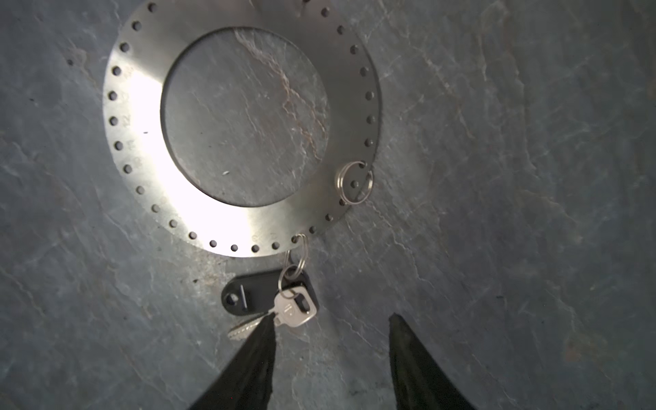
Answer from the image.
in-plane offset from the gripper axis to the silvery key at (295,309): 22 mm left, 27 mm down
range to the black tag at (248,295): 132 mm
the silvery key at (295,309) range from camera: 136 mm
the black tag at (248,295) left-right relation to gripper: left
